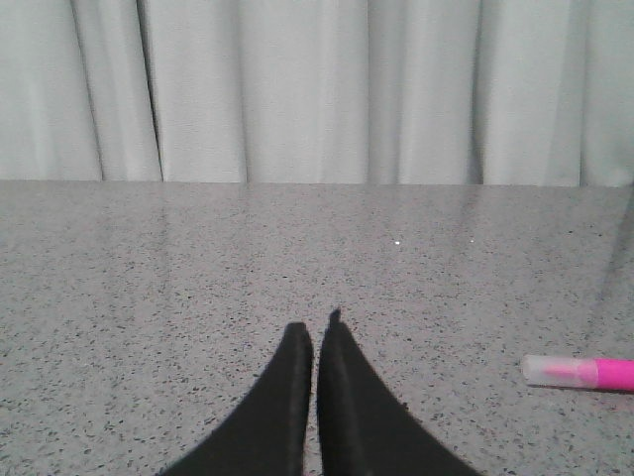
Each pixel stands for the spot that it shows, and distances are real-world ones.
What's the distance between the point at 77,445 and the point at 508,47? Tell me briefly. That's roughly 23 in.
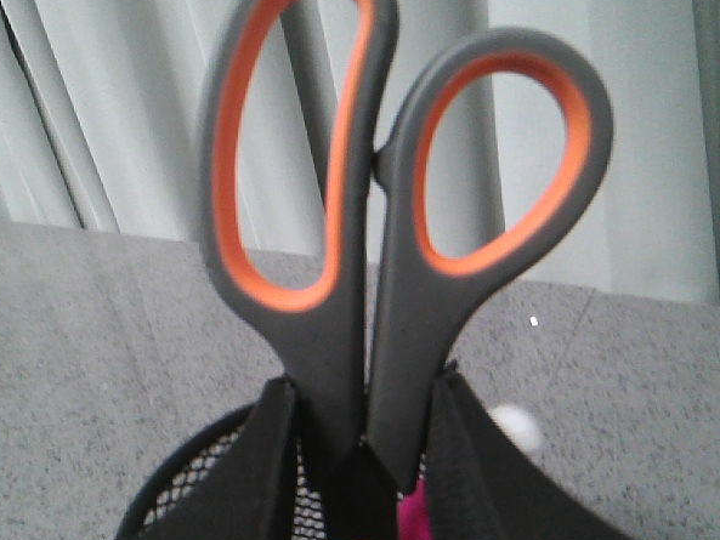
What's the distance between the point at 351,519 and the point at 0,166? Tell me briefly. That's roughly 30 in.
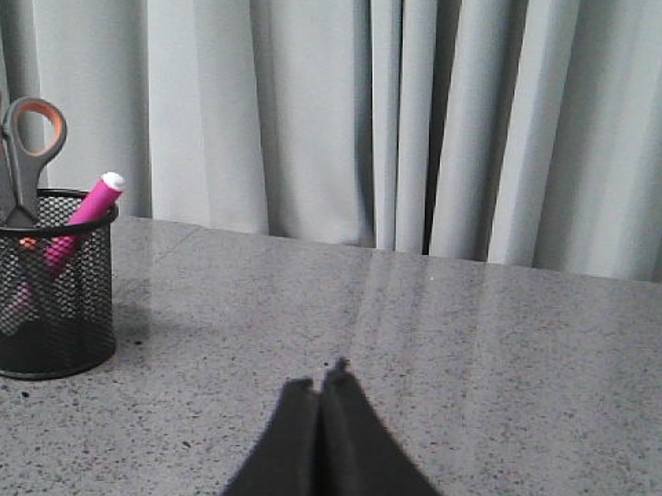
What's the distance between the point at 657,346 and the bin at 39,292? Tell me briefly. That's roughly 17 in.
